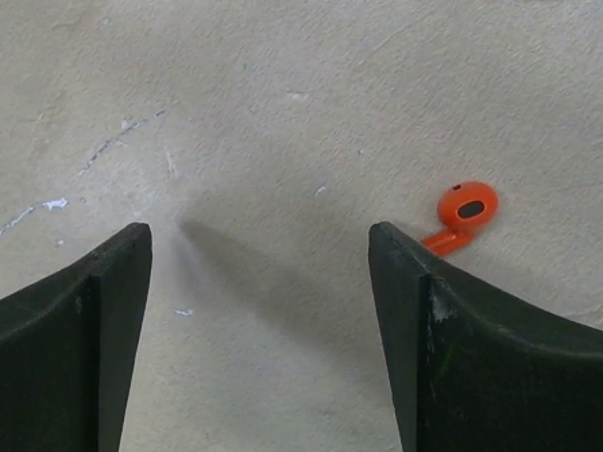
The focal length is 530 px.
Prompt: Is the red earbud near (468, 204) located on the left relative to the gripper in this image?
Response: no

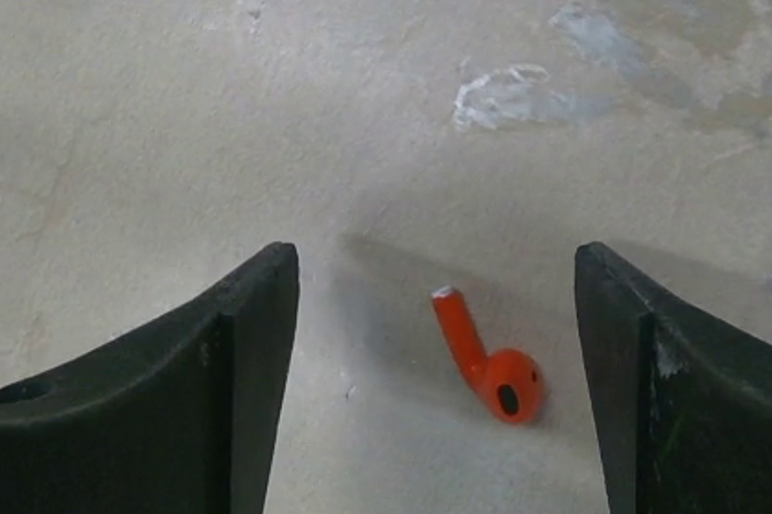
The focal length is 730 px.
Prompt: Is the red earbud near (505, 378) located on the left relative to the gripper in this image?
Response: no

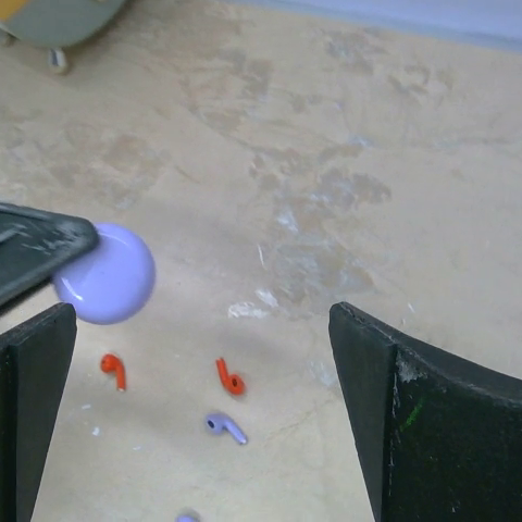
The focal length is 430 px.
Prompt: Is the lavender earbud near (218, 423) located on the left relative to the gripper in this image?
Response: no

